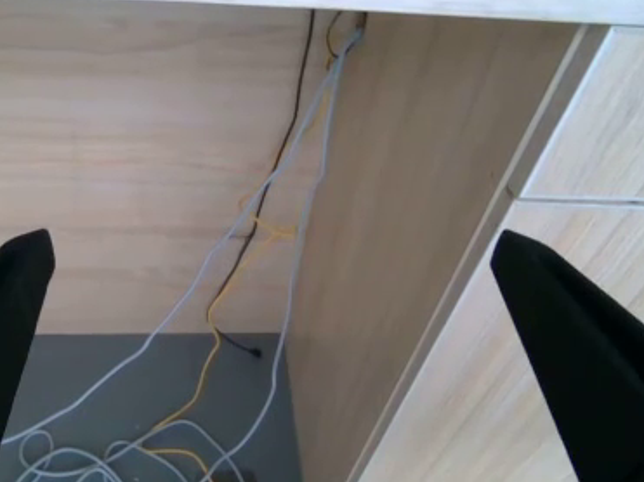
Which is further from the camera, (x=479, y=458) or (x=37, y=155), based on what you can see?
(x=37, y=155)

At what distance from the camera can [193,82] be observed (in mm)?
868

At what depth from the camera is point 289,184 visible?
100.9cm

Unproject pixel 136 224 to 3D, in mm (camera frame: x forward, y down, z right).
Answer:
(1039, -28, -336)

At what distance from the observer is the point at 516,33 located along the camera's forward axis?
44.5 cm

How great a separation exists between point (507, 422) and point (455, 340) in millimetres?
185

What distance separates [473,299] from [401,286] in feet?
0.413

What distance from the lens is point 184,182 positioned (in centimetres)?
99.2

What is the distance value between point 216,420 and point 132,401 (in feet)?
0.574

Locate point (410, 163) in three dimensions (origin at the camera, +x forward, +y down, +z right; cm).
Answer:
(62.4, -7.7, 9.0)

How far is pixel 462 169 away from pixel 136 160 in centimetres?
60.6

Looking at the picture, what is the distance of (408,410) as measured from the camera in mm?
639

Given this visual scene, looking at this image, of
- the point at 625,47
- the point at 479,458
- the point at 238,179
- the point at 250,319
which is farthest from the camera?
the point at 250,319

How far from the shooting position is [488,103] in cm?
47.7

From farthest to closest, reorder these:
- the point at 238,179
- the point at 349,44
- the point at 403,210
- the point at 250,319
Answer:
1. the point at 250,319
2. the point at 238,179
3. the point at 349,44
4. the point at 403,210

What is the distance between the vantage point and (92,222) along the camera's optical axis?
1022 millimetres

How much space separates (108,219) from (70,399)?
0.394m

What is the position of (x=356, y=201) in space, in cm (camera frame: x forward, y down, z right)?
(79.8, -4.9, 4.6)

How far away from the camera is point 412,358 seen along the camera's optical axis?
1.967ft

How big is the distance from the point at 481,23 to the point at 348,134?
1.156 feet

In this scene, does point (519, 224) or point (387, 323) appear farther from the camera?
point (387, 323)

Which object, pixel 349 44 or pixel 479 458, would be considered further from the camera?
pixel 349 44

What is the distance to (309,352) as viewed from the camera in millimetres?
1039
